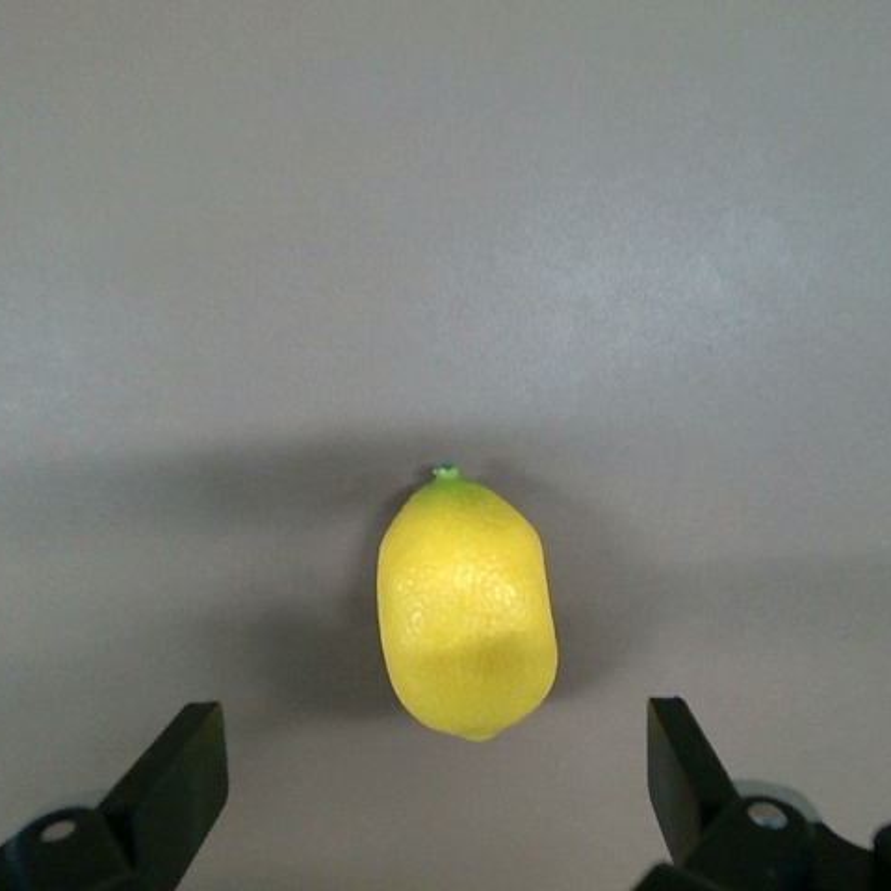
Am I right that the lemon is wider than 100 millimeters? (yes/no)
No
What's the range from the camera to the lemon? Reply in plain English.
Maybe 213 millimeters.
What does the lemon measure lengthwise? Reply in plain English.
I'd say 89 millimeters.
